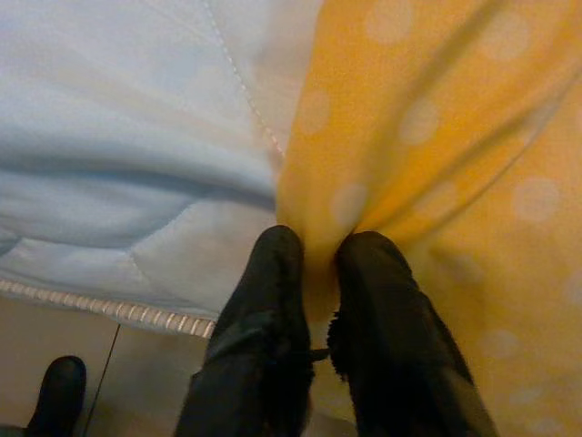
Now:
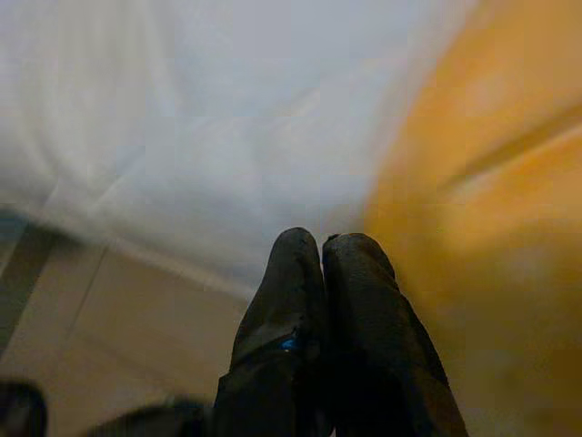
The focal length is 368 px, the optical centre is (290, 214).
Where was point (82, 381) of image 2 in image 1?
out of view
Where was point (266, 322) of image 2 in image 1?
on the gripper
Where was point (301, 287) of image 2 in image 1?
on the gripper
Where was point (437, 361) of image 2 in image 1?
on the gripper
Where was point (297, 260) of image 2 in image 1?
on the gripper
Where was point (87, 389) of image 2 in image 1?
out of view
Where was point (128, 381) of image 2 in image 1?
out of view
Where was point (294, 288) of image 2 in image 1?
on the gripper
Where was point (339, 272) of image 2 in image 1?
on the gripper
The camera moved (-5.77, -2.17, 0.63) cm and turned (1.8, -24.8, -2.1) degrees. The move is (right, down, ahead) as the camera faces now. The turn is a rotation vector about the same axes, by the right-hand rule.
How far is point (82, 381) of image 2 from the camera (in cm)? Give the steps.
In image 1: out of view, so can't triangulate
Estimated depth ≈ 84.0 cm
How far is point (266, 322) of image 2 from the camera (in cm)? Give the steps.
In image 1: it moves with the camera, so can't triangulate
Estimated depth ≈ 6.4 cm
